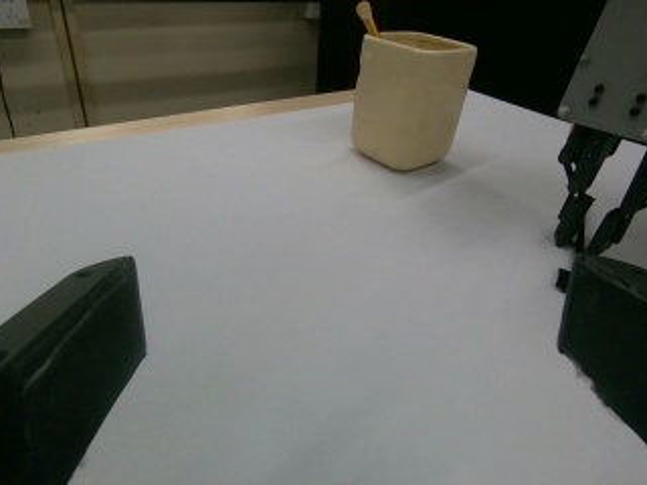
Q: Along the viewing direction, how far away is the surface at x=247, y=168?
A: Maybe 39.5 cm.
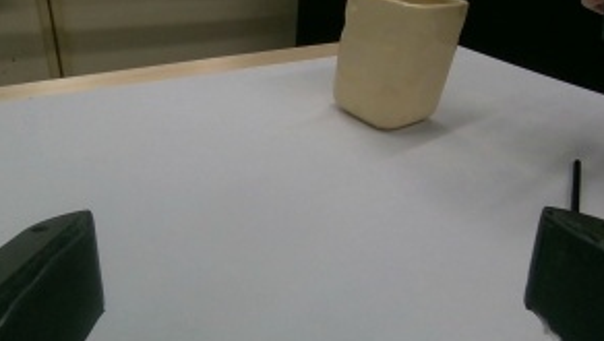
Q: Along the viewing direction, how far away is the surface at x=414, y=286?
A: Maybe 24.9 cm.
